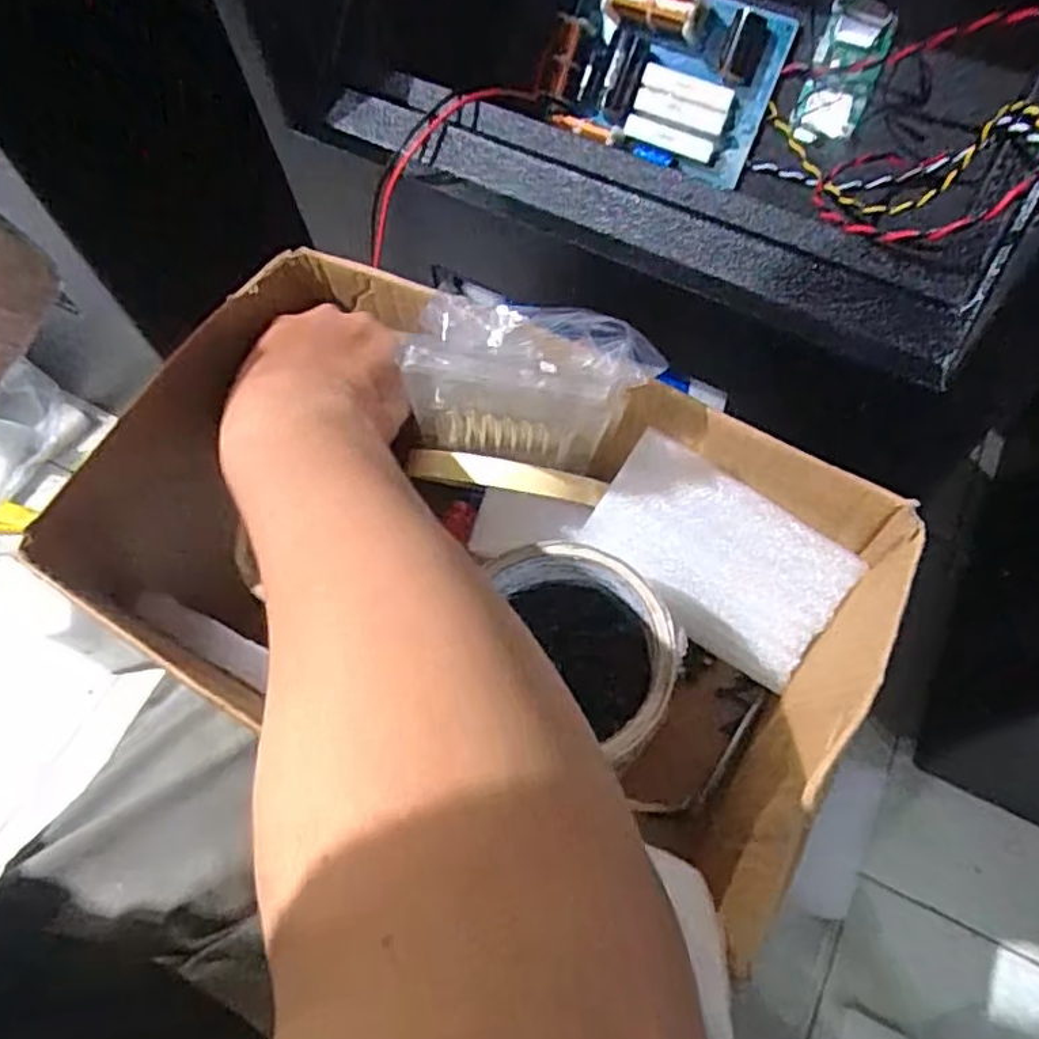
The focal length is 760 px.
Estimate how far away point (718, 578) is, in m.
0.335
